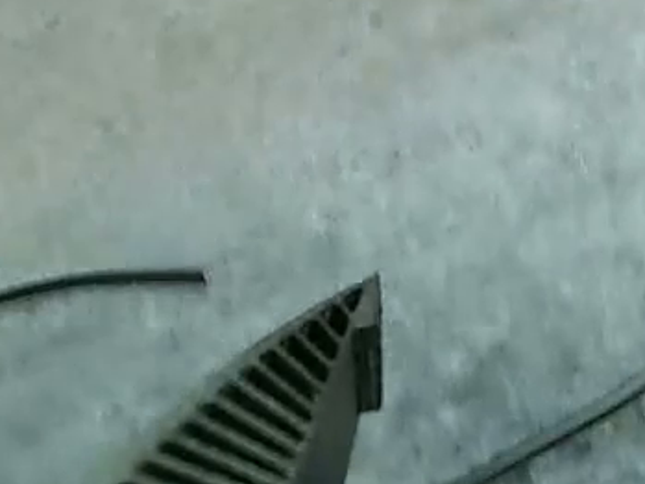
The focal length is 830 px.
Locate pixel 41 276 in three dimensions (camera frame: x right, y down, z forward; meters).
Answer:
(-0.085, 0.010, 0.268)

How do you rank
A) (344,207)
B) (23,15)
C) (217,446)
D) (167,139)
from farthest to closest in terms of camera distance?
(23,15) > (167,139) > (344,207) > (217,446)

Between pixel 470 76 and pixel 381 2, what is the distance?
40 millimetres

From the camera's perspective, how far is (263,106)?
25.9 cm

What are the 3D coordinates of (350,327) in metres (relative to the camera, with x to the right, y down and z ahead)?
(0.004, 0.012, 0.121)

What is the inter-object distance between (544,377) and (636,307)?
29 millimetres

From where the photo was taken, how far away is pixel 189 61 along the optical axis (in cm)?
27.3

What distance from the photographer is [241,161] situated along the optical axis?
0.26 metres

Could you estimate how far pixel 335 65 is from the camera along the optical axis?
0.25 metres

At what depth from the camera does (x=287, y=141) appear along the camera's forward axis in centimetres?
25.3

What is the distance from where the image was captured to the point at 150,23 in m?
0.28

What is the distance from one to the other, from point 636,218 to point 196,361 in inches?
4.99

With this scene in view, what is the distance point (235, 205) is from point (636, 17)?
0.423 feet

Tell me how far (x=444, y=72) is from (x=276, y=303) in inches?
3.26

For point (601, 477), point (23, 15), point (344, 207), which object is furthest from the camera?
point (23, 15)

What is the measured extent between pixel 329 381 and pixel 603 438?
11.6cm

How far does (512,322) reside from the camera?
21.5cm

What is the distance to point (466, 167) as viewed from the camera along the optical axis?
0.23m

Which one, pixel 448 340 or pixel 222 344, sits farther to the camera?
pixel 222 344

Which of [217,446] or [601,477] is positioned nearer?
[217,446]

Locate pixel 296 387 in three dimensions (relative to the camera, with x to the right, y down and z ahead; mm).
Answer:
(-3, 19, 110)

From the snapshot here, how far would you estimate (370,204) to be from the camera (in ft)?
0.78
